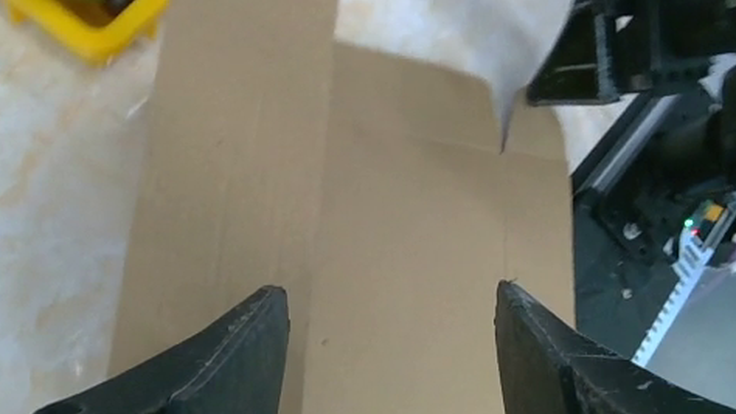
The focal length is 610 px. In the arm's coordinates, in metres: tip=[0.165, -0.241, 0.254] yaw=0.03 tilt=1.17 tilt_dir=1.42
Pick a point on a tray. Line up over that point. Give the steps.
Tray: at (67, 19)
Where the gripper would land: (236, 348)
Gap right in the picture ~ -0.106 m
Gap up in the picture ~ 0.158 m
Picture right, in the arm's axes = (cos(yaw), sin(yaw)) = (cos(0.03), sin(0.03)) = (1.000, 0.030)
Picture up, in the arm's axes = (-sin(yaw), cos(yaw)) = (-0.030, 1.000)
Move = gap right * picture right + gap up * picture up = -0.106 * (1.000, 0.030) + 0.158 * (-0.030, 1.000) = (-0.111, 0.155) m
Target = tip + move = (0.165, -0.241) + (-0.111, 0.155) = (0.054, -0.086) m
Length of the move = sqrt((-0.111)**2 + 0.155**2) = 0.191 m
Lined up before moving (within 0.02 m)? 0.191 >= 0.02, so no
